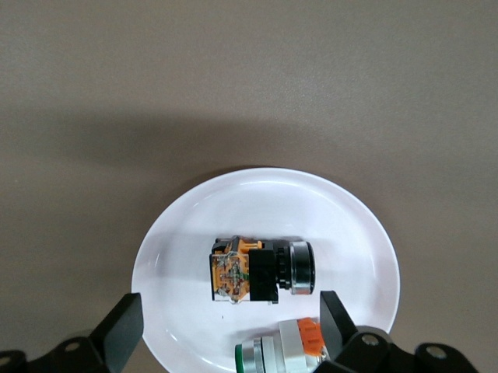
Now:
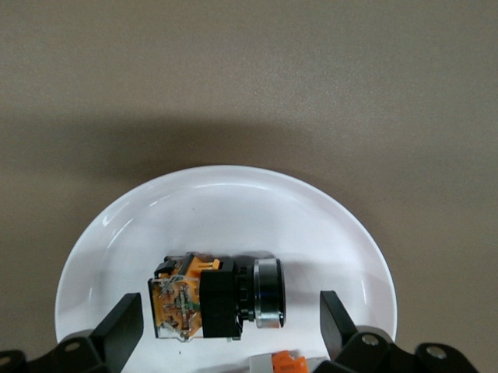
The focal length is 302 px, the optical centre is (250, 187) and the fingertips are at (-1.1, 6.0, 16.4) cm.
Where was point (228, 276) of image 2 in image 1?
[270, 253]
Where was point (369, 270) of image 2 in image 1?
[379, 253]
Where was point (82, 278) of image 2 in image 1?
[152, 254]
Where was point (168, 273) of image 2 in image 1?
[222, 250]
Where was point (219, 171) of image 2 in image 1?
[262, 172]
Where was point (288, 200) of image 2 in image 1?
[316, 196]
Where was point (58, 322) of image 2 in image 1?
[133, 287]
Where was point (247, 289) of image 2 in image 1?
[285, 264]
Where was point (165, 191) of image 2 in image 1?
[218, 187]
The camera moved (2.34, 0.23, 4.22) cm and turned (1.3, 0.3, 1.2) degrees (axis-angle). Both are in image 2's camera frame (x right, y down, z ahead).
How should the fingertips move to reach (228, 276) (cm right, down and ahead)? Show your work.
Same point in image 1: (270, 253)
Lens distortion: small
With the camera's turn undone = (270, 253) rotated by (-1.3, -0.3, -1.2) degrees = (270, 260)
Disparity in x = 270 - 228 = 42 px
Pixels from centre = 270 - 250 = 20 px
Depth = (focal length * move right - pixels from centre * move ahead) / disparity = (302 * 2.34 - 20 * 4.22) / 42 = (706.68 - 84.4) / 42 = 622.28 / 42 = 14.8 cm
Right of the camera = (x - centre x) * depth / focal length = (228 - 250) * 14.8 / 302 = -1.1 cm
Down from the camera = (y - centre y) * depth / focal length = (276 - 187) * 14.8 / 302 = 4.4 cm
Offset = (right, down, depth) - fingertips = (-1.1, 4.4, 14.8) - (-1.1, 6.0, 16.4) = (0.0, -1.6, -1.6) cm
Is that point where the fingertips would close? maybe
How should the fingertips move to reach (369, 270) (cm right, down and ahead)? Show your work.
Same point in image 1: (379, 253)
Lens distortion: small
With the camera's turn undone = (379, 253) rotated by (-1.3, -0.3, -1.2) degrees = (379, 257)
Disparity in y = 257 - 270 = -13 px
Pixels from centre = 257 - 187 = 70 px
Depth = (focal length * move down - pixels from centre * move ahead) / disparity = (302 * 0.23 - 70 * 4.22) / (-13) = (69.46 - 295.4) / (-13) = -225.94 / (-13) = 17.4 cm
Right of the camera = (x - centre x) * depth / focal length = (369 - 250) * 17.4 / 302 = 6.9 cm
Down from the camera = (y - centre y) * depth / focal length = (270 - 187) * 17.4 / 302 = 4.8 cm
Offset = (right, down, depth) - fingertips = (6.9, 4.8, 17.4) - (-1.1, 6.0, 16.4) = (8.0, -1.2, 1.0) cm
Is that point where the fingertips would close? no
